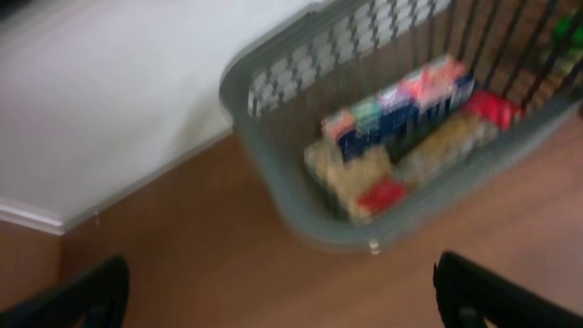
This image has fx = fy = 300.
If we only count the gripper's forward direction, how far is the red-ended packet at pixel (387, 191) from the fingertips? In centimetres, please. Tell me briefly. About 31.4 cm, forward only.
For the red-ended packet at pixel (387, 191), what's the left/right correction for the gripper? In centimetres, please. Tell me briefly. Probably 14.4 cm right.
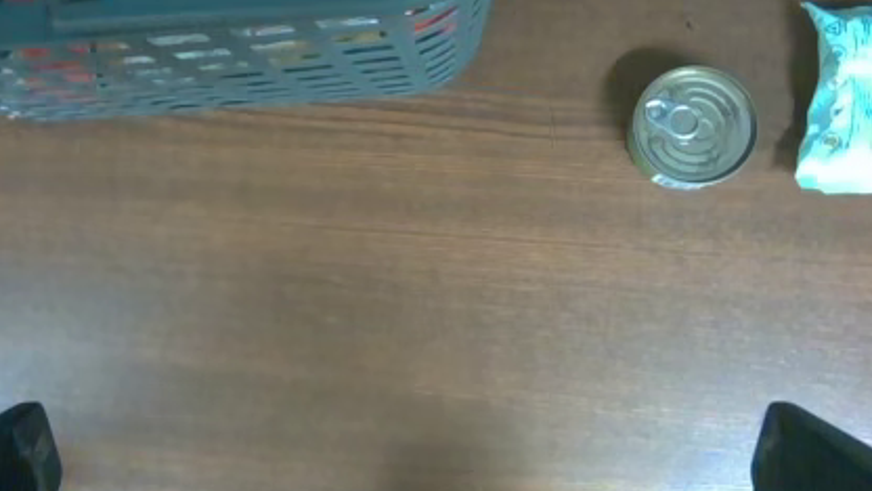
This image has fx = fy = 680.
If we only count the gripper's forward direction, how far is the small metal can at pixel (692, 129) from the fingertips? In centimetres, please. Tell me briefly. About 33.6 cm, forward only.
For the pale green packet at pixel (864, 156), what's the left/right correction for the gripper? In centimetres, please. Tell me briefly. Probably 27.8 cm right.
